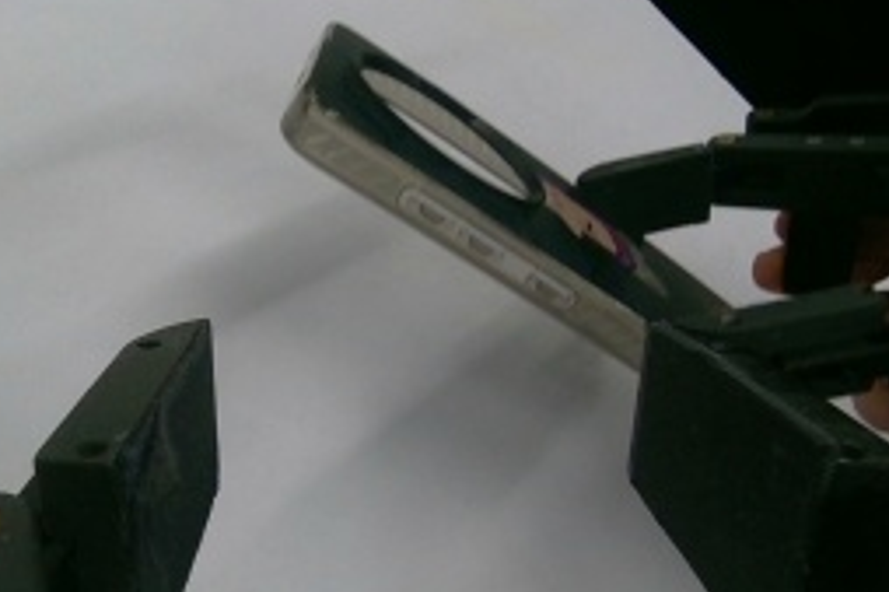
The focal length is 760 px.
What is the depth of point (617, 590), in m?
0.24
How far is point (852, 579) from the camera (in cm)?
7.2
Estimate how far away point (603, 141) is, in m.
0.35
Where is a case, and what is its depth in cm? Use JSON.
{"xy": [449, 194], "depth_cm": 15.0}
